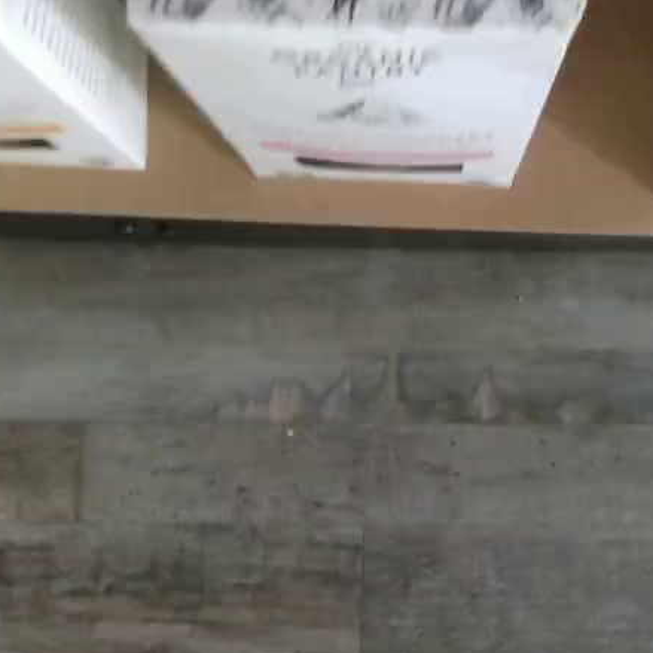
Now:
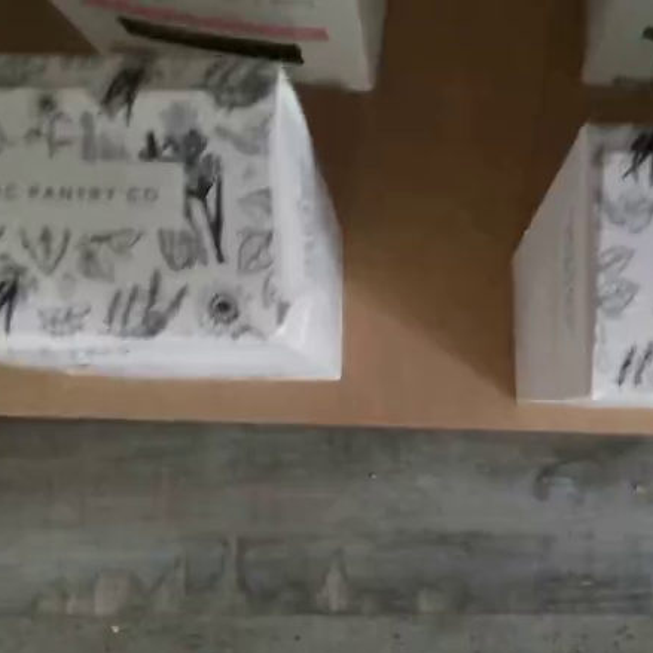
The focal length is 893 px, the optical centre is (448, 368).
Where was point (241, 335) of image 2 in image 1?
[545, 25]
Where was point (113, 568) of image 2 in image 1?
[287, 379]
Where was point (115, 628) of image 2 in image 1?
[290, 432]
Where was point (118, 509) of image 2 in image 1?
[290, 326]
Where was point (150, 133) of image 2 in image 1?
out of view
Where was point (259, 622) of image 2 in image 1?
[418, 429]
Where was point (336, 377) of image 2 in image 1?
[508, 185]
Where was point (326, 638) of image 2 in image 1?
[479, 444]
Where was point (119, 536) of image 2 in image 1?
[292, 350]
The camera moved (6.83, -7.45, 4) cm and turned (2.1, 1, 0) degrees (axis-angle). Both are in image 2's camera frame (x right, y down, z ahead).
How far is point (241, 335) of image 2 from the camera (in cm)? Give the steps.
In image 1: (545, 25)
Lens distortion: small
Without the rotation = (545, 25) rotated by (-2.1, -1, 0) degrees = (528, 63)
Shift in x = 528 − 241 = 287 px
Pixels from centre = 528 − 448 = 80 px
Depth = (focal length × move right − pixels from centre × move ahead) / shift = (893 × 6.83 − 80 × 4) / 287 = (6099.19 − 320) / 287 = 5779.19 / 287 = 20.1 cm
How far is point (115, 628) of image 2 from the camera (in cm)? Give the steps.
In image 1: (290, 432)
Lens distortion: small
Without the rotation = (290, 432) rotated by (-2.1, -1, 0) degrees = (273, 465)
Shift in y = 465 − 628 = -163 px
Pixels from centre = 465 − 368 = 97 px
Depth = (focal length × move down − pixels from centre × move ahead) / shift = (893 × (-7.45) − 97 × 4) / (-163) = (-6652.85 − 388) / (-163) = -7040.85 / (-163) = 43.2 cm
